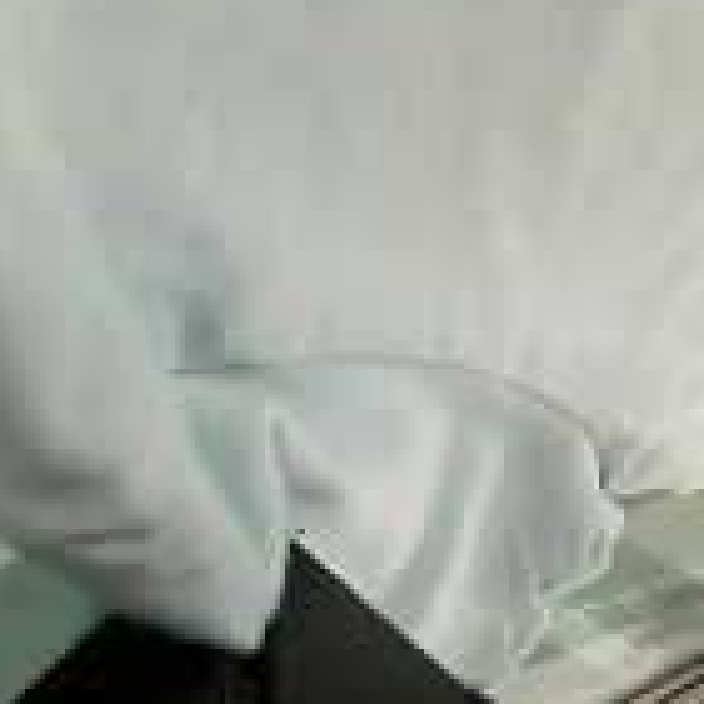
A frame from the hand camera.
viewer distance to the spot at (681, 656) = 21.3 in
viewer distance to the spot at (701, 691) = 22.2 in
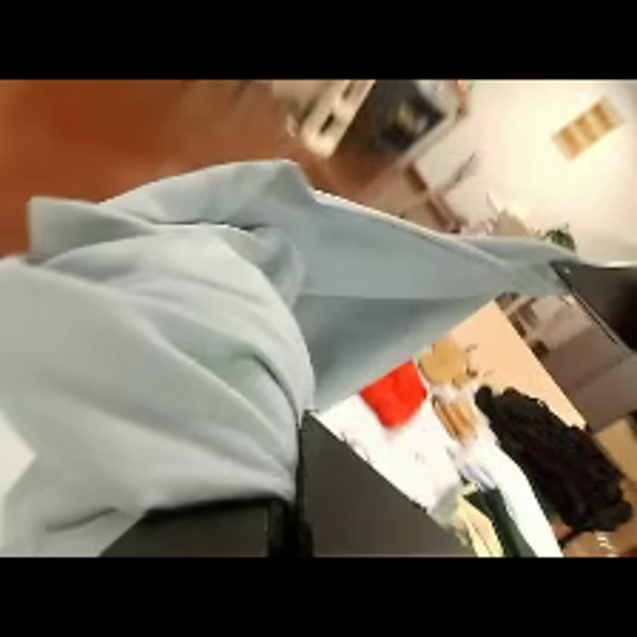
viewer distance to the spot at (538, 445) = 84.2 in
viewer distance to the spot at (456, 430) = 71.2 in
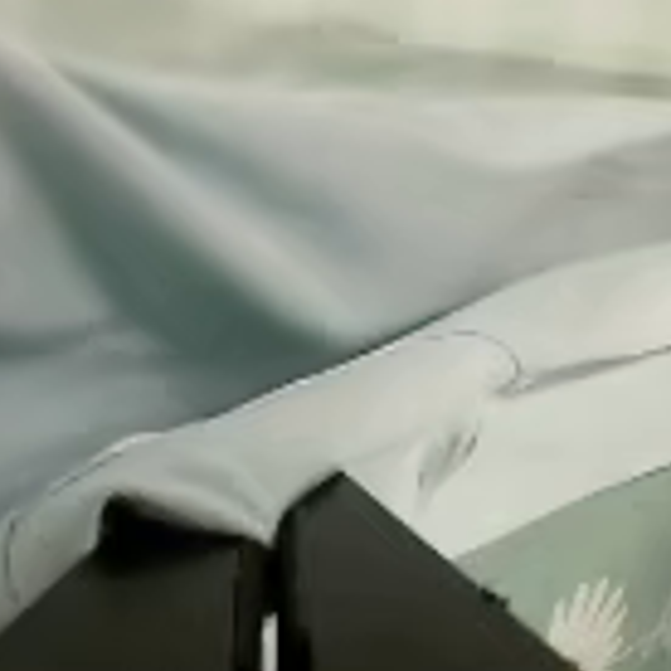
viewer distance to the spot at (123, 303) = 10.7 in
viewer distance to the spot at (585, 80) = 15.5 in
